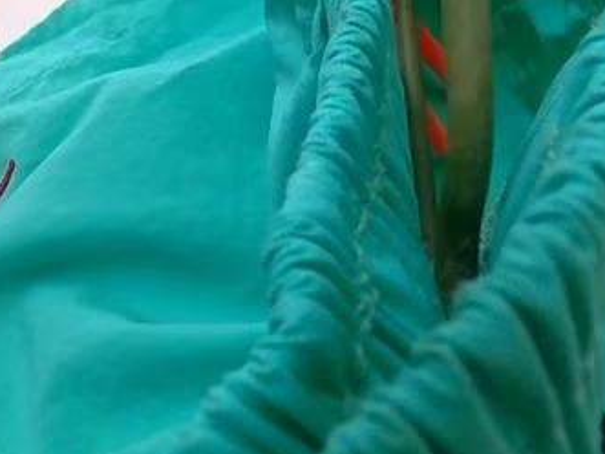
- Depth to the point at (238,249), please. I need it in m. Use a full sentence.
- The point at (238,249) has a depth from the camera of 0.166 metres.
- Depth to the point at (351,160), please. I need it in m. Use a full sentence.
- The point at (351,160) has a depth from the camera of 0.067 metres.
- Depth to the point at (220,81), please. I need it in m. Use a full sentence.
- The point at (220,81) has a depth from the camera of 0.188 metres.
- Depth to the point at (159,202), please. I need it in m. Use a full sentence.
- The point at (159,202) has a depth from the camera of 0.173 metres.
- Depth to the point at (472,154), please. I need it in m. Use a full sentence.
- The point at (472,154) has a depth from the camera of 0.080 metres.
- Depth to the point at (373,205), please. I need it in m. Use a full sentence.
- The point at (373,205) has a depth from the camera of 0.069 metres.
